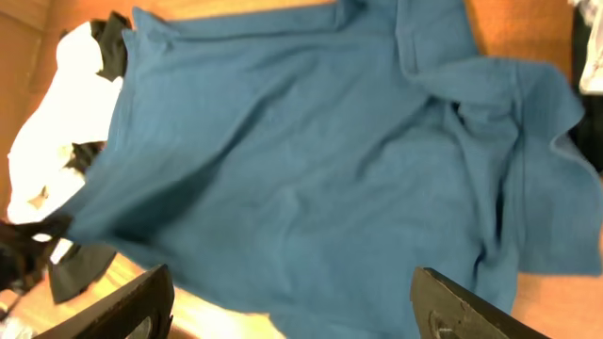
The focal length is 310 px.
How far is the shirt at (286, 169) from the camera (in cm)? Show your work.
Actual size ≈ 72.5 cm
Edge pixels: (89, 169), (594, 169)
Apparent size = 594 - 89 = 505 px
Distance = focal length * actual size / apparent size = 310 * 72.5 / 505 = 44.5 cm
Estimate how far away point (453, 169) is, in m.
0.331
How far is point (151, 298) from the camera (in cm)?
8.0
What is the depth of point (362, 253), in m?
0.361
